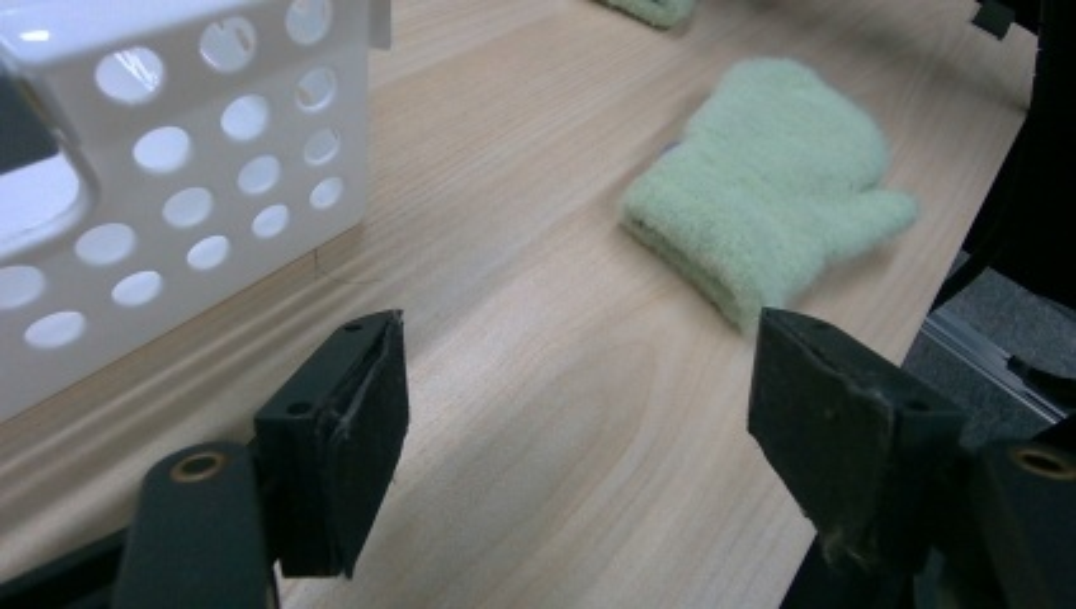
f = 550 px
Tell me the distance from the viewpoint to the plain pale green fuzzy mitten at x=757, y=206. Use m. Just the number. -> 0.166
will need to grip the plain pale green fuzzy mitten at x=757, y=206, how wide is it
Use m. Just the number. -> 0.065
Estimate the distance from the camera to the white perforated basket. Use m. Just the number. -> 0.090
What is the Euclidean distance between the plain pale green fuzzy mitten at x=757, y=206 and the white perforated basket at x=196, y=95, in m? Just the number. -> 0.144
